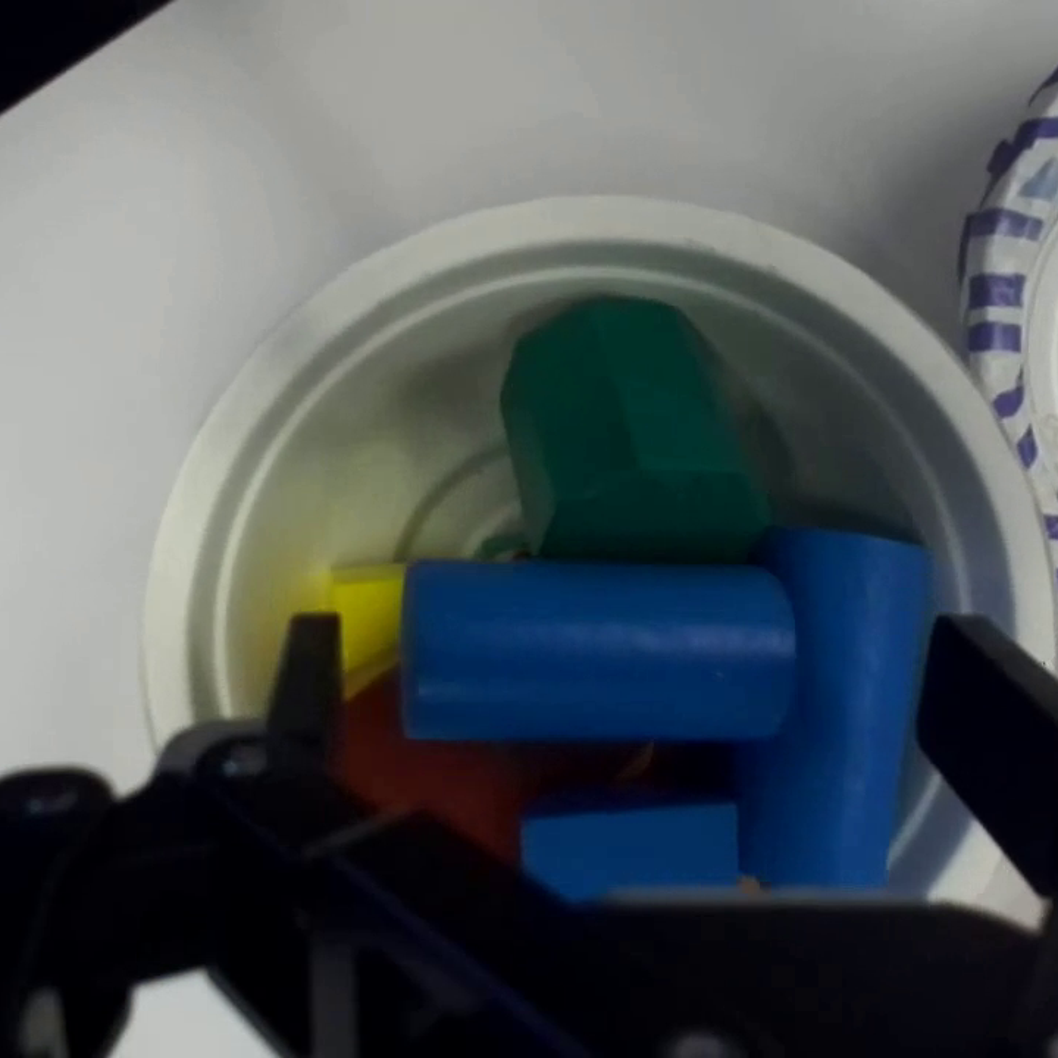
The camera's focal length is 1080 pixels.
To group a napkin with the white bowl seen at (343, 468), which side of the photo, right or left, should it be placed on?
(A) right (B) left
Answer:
B
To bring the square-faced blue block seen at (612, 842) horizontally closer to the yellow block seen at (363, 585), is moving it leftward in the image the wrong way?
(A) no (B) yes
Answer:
A
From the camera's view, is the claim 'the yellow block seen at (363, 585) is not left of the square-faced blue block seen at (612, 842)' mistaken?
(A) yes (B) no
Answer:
A
